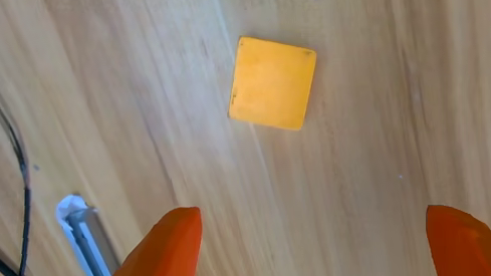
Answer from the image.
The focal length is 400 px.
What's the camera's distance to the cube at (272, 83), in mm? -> The camera is 193 mm from the cube at (272, 83).
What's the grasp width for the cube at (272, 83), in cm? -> The cube at (272, 83): about 3.8 cm.
